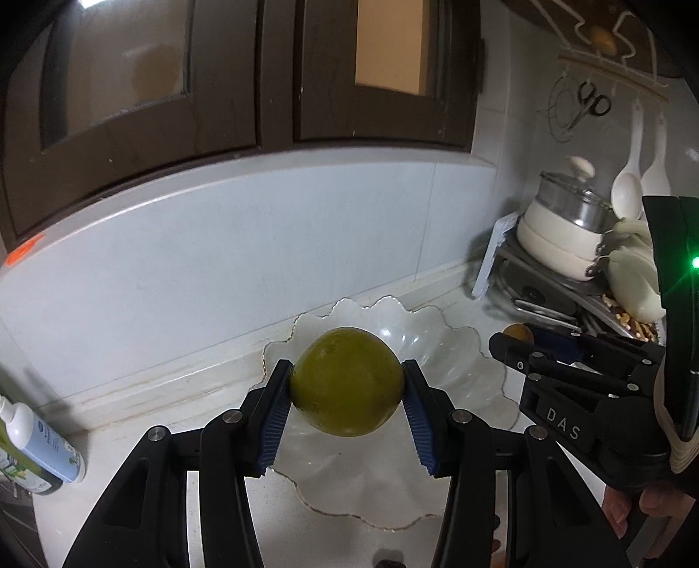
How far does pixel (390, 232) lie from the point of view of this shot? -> Maybe 13.9 in.
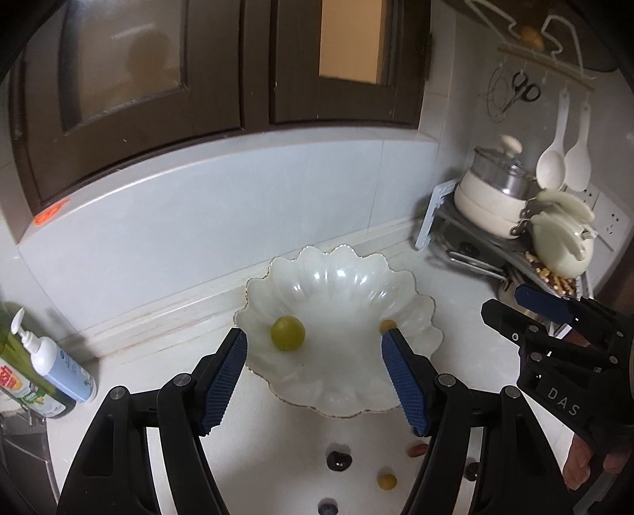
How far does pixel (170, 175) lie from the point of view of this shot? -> Maybe 9.1 in.
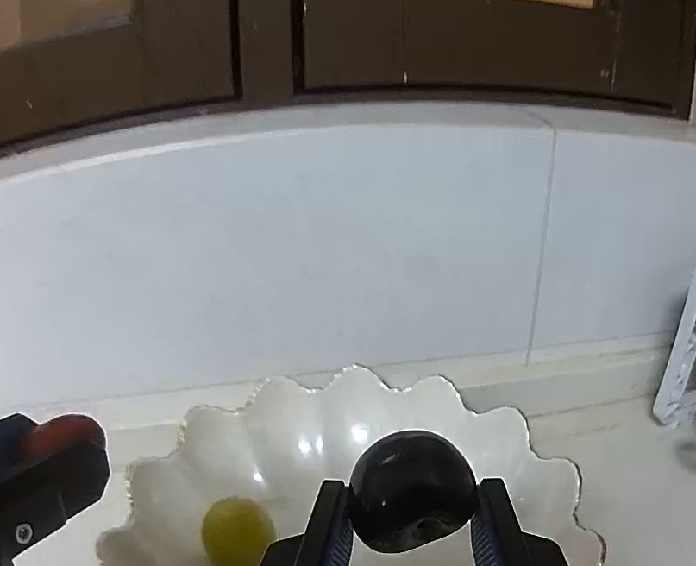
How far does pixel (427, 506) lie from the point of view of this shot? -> Maybe 4.0 in.
